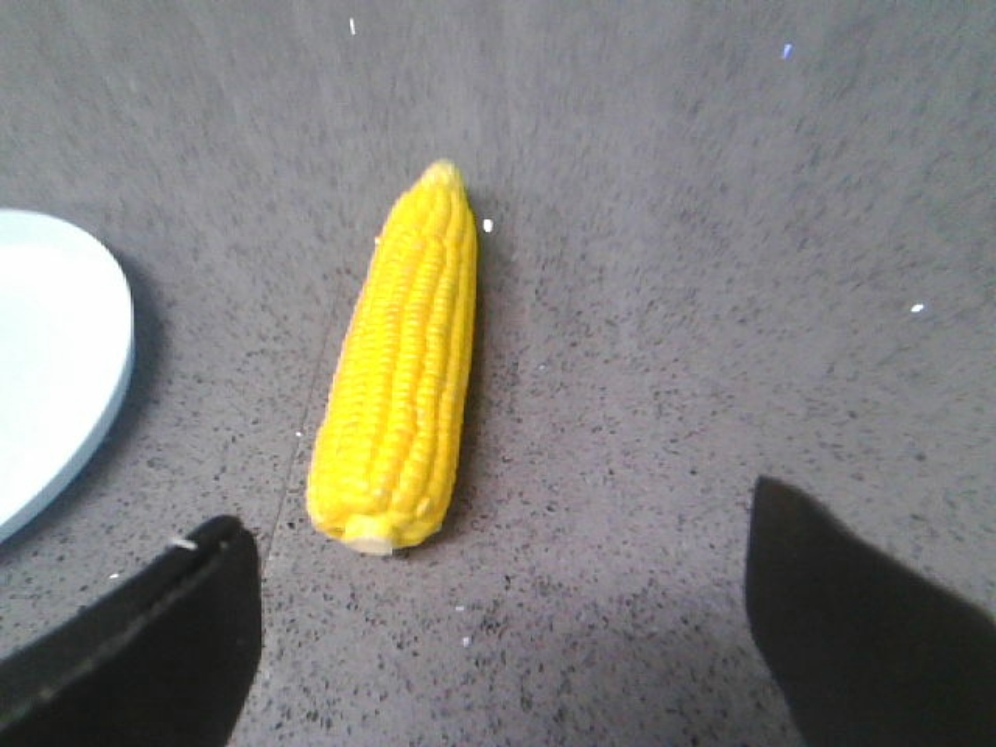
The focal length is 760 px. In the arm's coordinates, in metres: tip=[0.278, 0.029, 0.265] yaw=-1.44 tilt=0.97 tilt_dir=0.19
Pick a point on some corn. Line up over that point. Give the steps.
Corn: pixel (382, 475)
Going straight down, the gripper lands at: (560, 736)
Error right in the picture ≈ -0.050 m
Error up in the picture ≈ 0.068 m
Picture right, in the arm's axes = (cos(yaw), sin(yaw)) = (cos(-1.44), sin(-1.44)) = (0.130, -0.991)
Picture up, in the arm's axes = (-sin(yaw), cos(yaw)) = (0.991, 0.130)
Move = error right · picture right + error up · picture up = -0.050 · (0.130, -0.991) + 0.068 · (0.991, 0.130) = (0.061, 0.058) m
Target = tip + move = (0.278, 0.029) + (0.061, 0.058) = (0.339, 0.087) m
Length of the move = √(0.061² + 0.058²) = 0.084 m
Lined up before moving (within 0.02 m)? 0.084 ≥ 0.02, so no
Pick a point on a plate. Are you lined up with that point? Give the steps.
Plate: pixel (67, 349)
Going straight down, the gripper lands at: (560, 736)
Error right in the picture ≈ -0.202 m
Error up in the picture ≈ 0.155 m
Picture right, in the arm's axes = (cos(yaw), sin(yaw)) = (cos(-1.44), sin(-1.44)) = (0.130, -0.991)
Picture up, in the arm's axes = (-sin(yaw), cos(yaw)) = (0.991, 0.130)
Move = error right · picture right + error up · picture up = -0.202 · (0.130, -0.991) + 0.155 · (0.991, 0.130) = (0.127, 0.220) m
Target = tip + move = (0.278, 0.029) + (0.127, 0.220) = (0.405, 0.249) m
Length of the move = √(0.127² + 0.220²) = 0.254 m
Lined up (within 0.02 m)? 0.254 ≥ 0.02, so no
